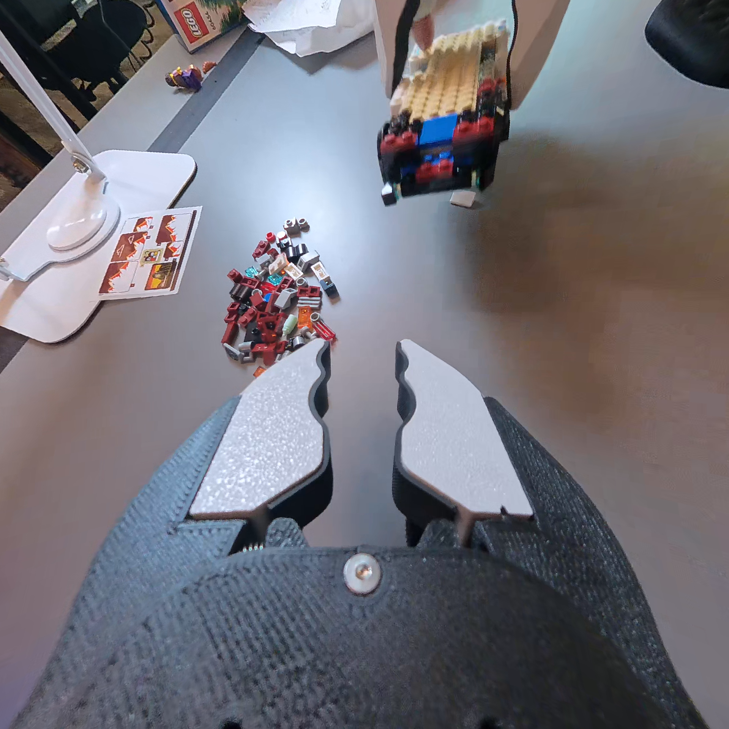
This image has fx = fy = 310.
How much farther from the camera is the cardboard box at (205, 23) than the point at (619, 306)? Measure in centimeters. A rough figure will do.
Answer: 24 cm
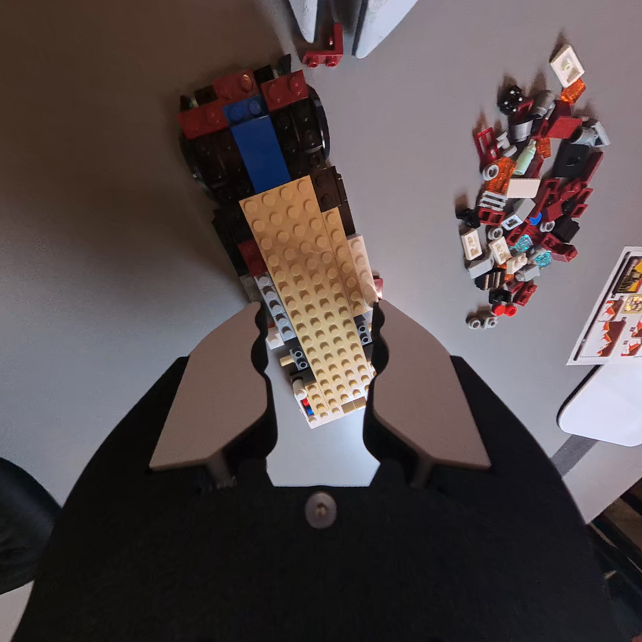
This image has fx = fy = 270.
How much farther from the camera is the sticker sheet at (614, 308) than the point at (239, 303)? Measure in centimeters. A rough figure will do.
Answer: 6 cm
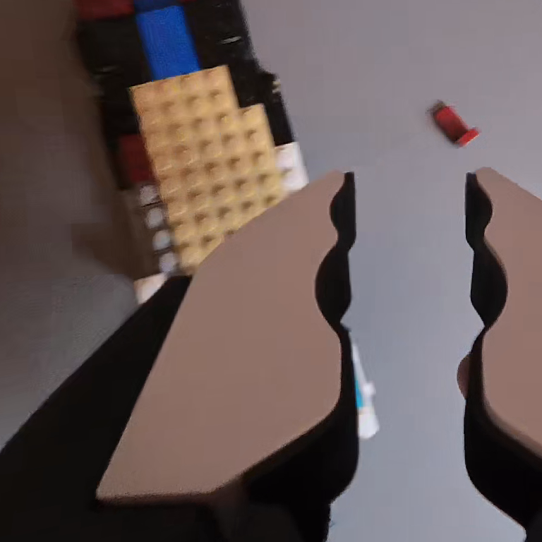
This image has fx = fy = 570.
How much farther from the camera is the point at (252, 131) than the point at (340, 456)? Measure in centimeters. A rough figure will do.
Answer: 13 cm
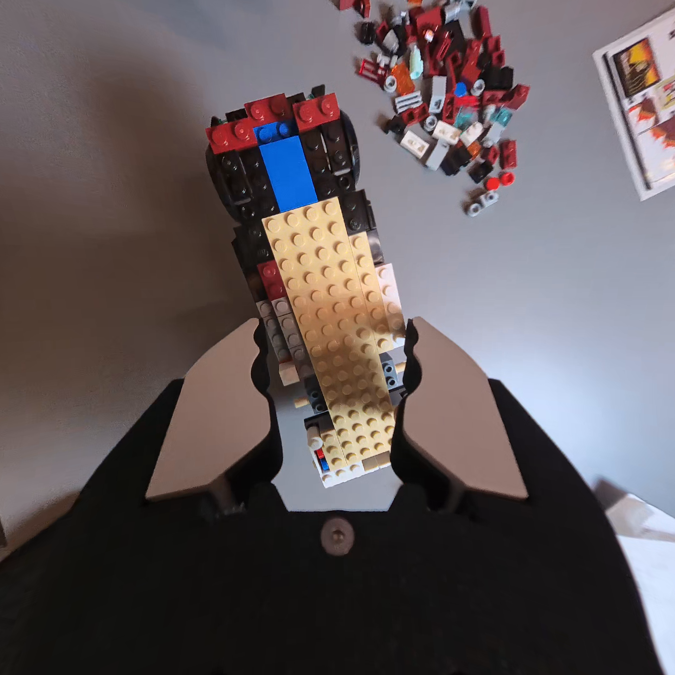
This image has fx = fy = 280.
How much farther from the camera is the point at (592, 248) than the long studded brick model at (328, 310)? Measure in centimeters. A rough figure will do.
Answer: 7 cm
